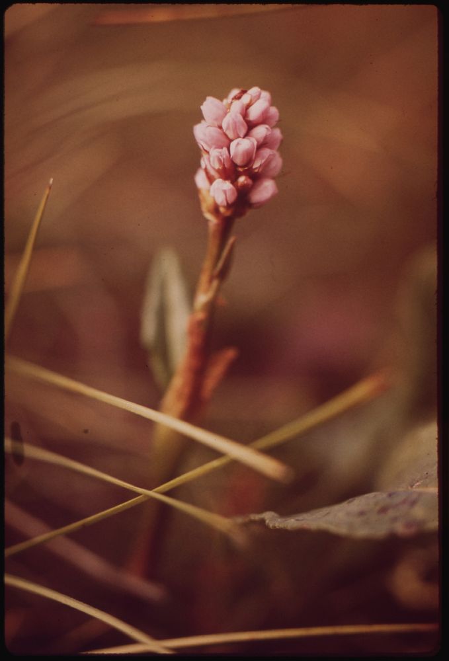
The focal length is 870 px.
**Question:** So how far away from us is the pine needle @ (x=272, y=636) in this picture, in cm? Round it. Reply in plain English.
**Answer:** The pine needle @ (x=272, y=636) lies at roughly 17 cm from the camera.

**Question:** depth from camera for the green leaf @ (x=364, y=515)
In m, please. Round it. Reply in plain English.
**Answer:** The green leaf @ (x=364, y=515) has a depth from the camera of 0.14 m.

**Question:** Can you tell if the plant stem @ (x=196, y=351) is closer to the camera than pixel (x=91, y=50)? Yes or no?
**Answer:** Yes.

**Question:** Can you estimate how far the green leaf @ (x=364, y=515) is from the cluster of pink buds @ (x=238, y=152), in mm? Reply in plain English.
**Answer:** A string stretched from the cluster of pink buds @ (x=238, y=152) to the green leaf @ (x=364, y=515) would measure 64 mm.

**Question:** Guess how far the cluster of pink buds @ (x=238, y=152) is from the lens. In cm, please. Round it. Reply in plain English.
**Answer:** The z-distance from the camera to the cluster of pink buds @ (x=238, y=152) is 14 cm.

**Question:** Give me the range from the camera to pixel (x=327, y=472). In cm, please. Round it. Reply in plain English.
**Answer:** The camera is separated from pixel (x=327, y=472) by 20 cm.

